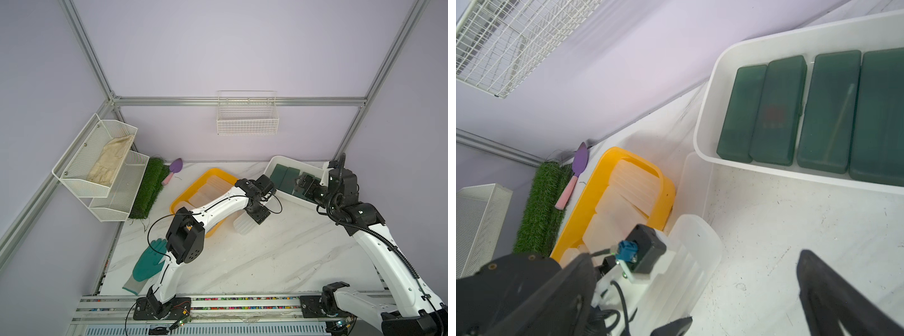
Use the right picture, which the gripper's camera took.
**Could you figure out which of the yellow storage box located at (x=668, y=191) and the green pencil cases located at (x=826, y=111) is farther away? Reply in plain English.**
My answer is the yellow storage box.

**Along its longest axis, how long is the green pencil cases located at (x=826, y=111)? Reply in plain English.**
around 7.7 inches

